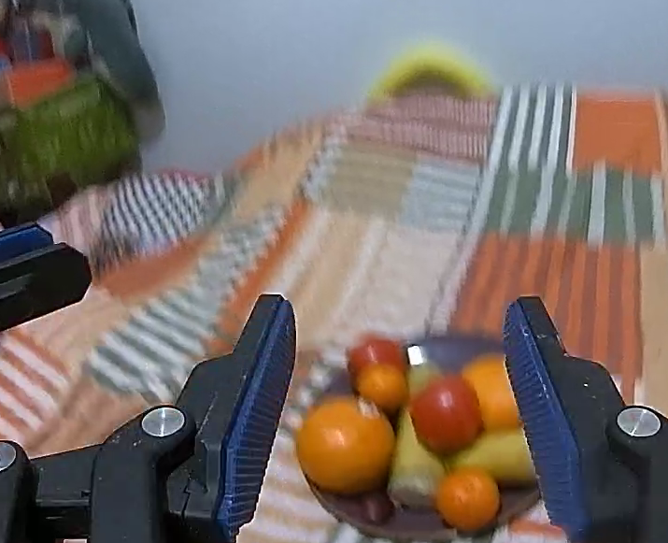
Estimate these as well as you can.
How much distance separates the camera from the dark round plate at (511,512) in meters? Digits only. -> 0.331
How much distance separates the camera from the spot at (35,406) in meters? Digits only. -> 0.487
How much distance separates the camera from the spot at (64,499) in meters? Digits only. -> 0.073
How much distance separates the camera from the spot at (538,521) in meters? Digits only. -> 0.324
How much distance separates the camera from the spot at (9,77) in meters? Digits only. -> 1.337
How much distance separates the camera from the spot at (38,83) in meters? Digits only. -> 1.423
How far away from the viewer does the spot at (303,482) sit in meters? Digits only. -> 0.394
